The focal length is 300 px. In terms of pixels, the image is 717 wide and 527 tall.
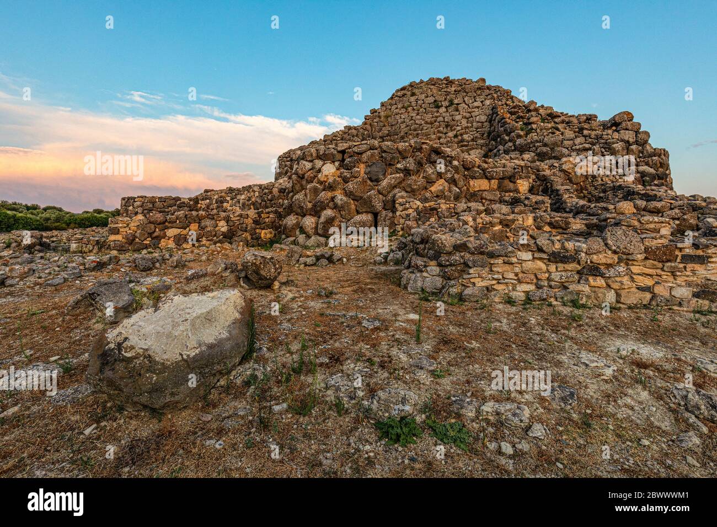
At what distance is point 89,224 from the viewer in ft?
60.5

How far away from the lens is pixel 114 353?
8.98 feet

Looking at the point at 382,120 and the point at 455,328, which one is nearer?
the point at 455,328

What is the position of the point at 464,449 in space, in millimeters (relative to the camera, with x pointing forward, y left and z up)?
(2408, -854, -1505)

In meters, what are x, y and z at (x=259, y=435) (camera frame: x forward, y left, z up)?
(2.53, 0.84, -1.46)

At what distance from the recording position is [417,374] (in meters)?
3.36

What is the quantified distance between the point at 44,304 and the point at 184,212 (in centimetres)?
750

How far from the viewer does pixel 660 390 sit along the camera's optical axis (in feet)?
10.4

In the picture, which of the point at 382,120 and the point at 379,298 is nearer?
the point at 379,298

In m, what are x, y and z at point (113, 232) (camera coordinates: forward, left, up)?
(11.56, 9.49, 1.19)

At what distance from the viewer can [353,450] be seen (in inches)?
94.4

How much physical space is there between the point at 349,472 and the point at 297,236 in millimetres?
10141

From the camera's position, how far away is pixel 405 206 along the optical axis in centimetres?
1003

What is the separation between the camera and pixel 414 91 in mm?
16484

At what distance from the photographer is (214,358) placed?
3000mm

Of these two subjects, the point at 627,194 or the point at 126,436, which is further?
the point at 627,194

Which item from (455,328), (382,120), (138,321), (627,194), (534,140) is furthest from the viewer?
(382,120)

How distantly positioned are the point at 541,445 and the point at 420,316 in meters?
2.53

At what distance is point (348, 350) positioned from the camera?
386 cm

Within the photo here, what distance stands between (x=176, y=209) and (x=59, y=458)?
1214 centimetres

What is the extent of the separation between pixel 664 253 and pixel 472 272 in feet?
11.3

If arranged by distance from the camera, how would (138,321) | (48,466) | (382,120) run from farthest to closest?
(382,120), (138,321), (48,466)

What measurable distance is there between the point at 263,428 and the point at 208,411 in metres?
0.63
